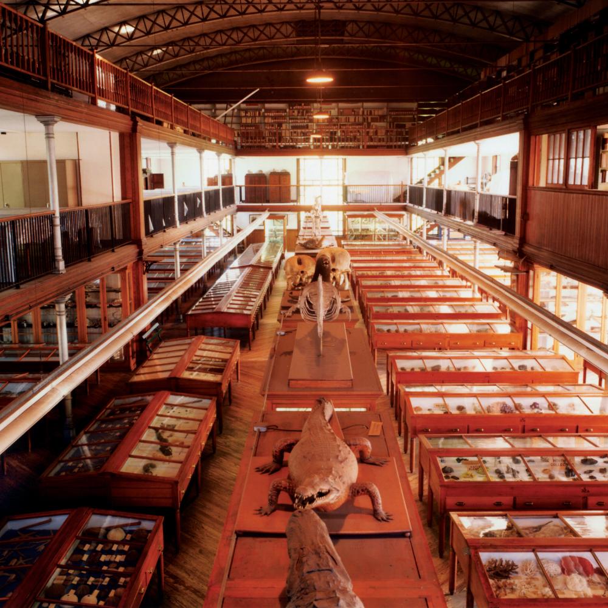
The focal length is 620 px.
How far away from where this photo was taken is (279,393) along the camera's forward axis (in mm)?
6535

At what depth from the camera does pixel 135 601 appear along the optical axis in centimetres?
545

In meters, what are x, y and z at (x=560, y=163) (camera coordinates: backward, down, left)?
(-12.06, -2.74, -5.00)

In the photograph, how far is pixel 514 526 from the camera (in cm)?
604

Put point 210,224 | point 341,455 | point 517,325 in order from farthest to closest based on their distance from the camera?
point 210,224 > point 517,325 > point 341,455

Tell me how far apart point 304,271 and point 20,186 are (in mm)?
8173

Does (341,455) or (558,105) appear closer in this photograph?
(341,455)

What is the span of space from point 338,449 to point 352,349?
3.93 meters

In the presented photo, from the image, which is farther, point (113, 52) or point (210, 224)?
point (113, 52)

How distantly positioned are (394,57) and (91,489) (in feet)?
99.7

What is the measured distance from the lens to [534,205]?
12.8 m

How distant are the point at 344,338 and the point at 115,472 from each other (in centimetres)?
326

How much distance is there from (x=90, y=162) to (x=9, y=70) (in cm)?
456

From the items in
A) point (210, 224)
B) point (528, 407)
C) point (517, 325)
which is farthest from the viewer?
point (210, 224)

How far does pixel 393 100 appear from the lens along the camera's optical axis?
32.7 m

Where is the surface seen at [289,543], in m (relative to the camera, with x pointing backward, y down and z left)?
(-3.22, 1.25, 0.07)

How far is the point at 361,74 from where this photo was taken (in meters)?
32.6

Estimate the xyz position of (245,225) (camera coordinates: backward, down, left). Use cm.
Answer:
(-3469, -441, 329)

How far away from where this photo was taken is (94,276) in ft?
35.9

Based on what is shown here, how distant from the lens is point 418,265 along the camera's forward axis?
2164 centimetres

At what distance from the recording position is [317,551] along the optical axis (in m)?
3.10

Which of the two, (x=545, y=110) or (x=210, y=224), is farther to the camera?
(x=210, y=224)

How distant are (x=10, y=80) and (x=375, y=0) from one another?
17.9 meters
